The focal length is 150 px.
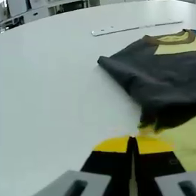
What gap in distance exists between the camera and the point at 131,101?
173mm

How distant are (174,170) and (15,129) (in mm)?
179

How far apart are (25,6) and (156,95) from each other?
91.80 inches

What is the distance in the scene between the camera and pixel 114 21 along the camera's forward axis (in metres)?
0.467

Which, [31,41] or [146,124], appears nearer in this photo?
[146,124]

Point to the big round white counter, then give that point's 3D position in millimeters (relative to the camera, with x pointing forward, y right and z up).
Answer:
(2, 91), at (245, -183, 4)

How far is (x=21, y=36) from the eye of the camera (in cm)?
56.4

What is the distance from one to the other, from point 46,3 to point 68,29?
6.242 ft

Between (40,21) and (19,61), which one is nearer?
(19,61)

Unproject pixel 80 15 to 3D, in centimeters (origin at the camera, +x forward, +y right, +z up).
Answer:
(64.2, -9.9, 38.0)

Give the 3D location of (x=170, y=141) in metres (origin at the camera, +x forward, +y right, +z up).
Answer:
(0.121, 0.063, -0.041)

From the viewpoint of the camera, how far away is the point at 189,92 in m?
0.146

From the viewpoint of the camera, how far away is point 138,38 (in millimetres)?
319

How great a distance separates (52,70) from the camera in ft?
0.874

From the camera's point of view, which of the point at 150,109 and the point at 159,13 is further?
the point at 159,13

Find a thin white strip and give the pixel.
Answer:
(137,28)

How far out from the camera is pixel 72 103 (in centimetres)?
19.0

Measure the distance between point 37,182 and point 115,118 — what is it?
0.106 meters

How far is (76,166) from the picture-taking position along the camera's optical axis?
12.6cm
